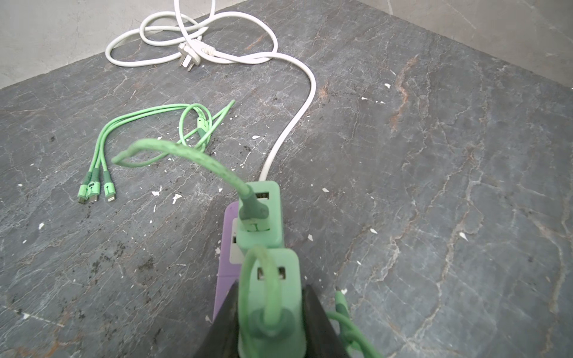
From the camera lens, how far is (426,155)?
22.8 centimetres

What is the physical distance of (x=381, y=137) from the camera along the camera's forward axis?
0.797ft

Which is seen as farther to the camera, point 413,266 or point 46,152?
point 46,152

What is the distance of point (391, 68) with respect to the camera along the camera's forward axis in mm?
312

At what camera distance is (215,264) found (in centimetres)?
17.7

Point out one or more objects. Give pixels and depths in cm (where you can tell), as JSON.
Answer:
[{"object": "purple strip", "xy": [224, 272], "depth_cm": 14.5}, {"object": "white cord", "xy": [297, 118]}]

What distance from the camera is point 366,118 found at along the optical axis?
0.26 m

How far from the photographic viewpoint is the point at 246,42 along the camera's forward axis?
36.5 cm

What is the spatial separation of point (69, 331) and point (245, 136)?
224 millimetres

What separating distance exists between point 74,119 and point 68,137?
3.3 centimetres

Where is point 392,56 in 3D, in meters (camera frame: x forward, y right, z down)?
(0.328, 0.194, -0.188)

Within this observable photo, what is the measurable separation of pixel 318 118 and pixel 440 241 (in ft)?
0.58

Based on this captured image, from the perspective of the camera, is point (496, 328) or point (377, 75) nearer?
point (496, 328)

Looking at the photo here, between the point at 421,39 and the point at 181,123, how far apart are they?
0.42m

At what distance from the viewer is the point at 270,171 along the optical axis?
0.737ft

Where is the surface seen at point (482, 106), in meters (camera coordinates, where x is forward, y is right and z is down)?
(0.264, 0.274, -0.089)

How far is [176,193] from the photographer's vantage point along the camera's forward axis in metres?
0.21

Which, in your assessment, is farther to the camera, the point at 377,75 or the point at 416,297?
the point at 377,75
